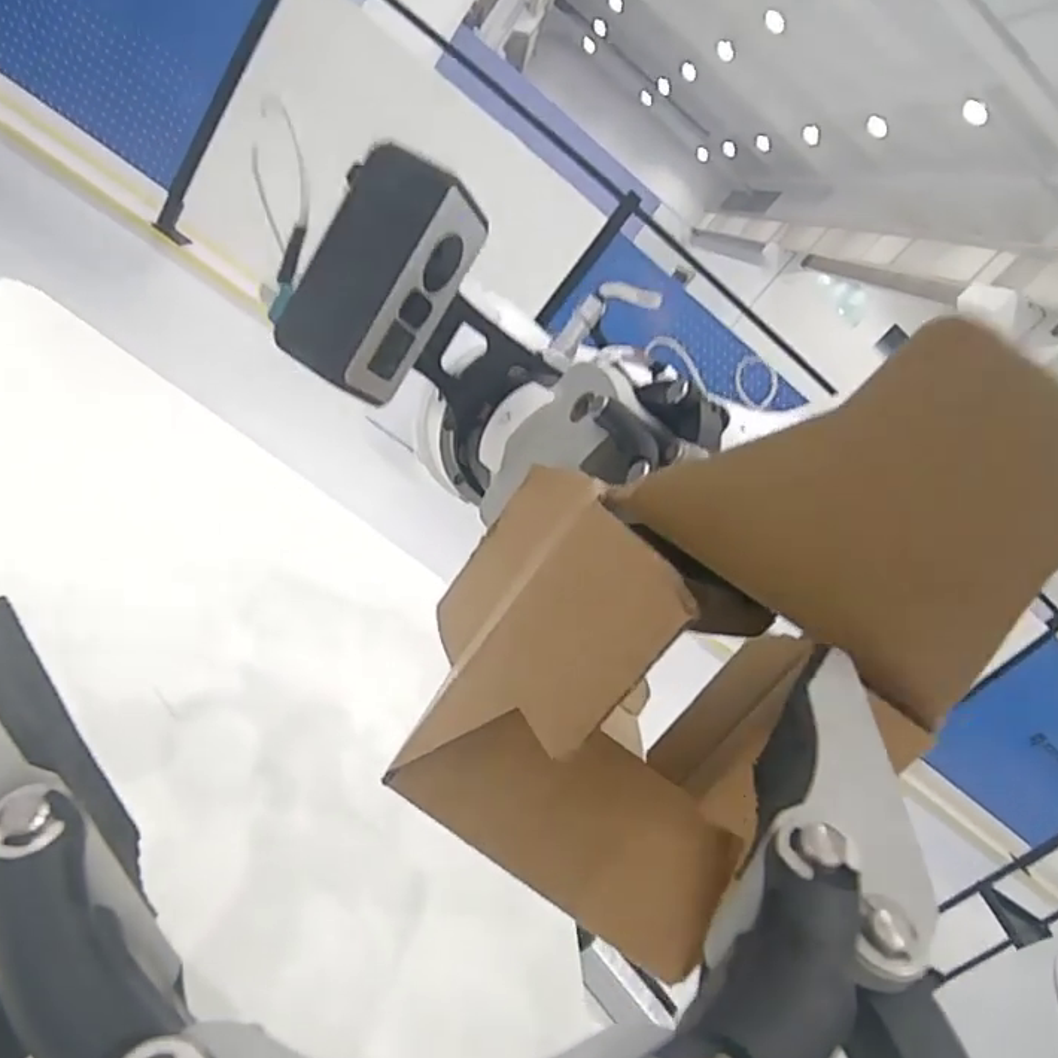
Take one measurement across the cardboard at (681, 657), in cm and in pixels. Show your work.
True span ≈ 12.7 cm
Opposite edges: (486, 855), (997, 340)
Apparent span = sqrt((997 - 486)^2 + (855 - 340)^2) = 725 px
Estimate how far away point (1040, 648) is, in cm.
330.7
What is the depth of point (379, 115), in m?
2.535
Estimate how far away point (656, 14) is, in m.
5.555
